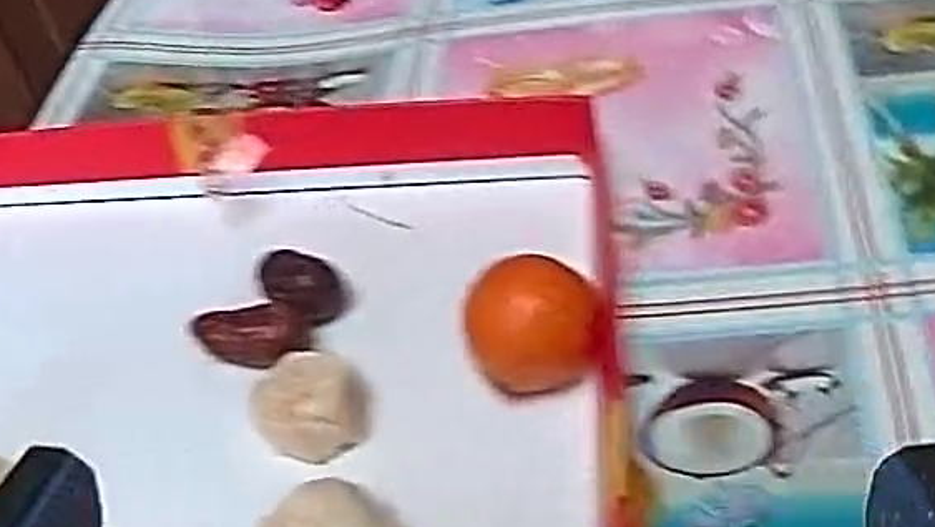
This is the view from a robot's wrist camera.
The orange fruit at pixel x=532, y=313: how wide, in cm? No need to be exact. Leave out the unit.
3
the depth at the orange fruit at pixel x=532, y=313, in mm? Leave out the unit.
236
